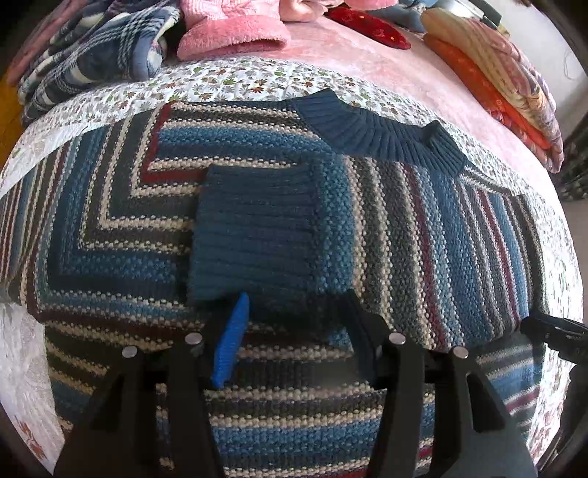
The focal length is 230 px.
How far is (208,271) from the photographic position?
0.362 ft

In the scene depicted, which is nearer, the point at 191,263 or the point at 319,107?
the point at 191,263

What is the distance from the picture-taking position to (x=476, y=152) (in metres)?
0.238

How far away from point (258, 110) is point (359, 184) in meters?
0.101

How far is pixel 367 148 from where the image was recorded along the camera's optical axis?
0.165m

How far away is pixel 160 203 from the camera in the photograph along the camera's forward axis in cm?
12.3

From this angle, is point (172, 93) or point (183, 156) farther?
point (172, 93)

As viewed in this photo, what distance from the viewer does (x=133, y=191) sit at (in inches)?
4.80

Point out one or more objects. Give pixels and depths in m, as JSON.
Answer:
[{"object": "striped sweater", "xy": [423, 235], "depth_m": 0.136}]

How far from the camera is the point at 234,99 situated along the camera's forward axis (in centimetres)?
17.6

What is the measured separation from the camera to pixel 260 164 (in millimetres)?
144

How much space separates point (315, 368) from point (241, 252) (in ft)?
0.240

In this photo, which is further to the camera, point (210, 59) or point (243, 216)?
point (210, 59)

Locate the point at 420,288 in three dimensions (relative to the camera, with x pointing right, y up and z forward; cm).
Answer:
(7.9, -3.0, 12.4)

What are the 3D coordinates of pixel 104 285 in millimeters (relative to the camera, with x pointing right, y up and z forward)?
(-115, -26, 97)

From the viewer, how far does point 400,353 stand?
67 mm

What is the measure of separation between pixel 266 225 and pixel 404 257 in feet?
0.284

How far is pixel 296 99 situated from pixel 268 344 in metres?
0.191
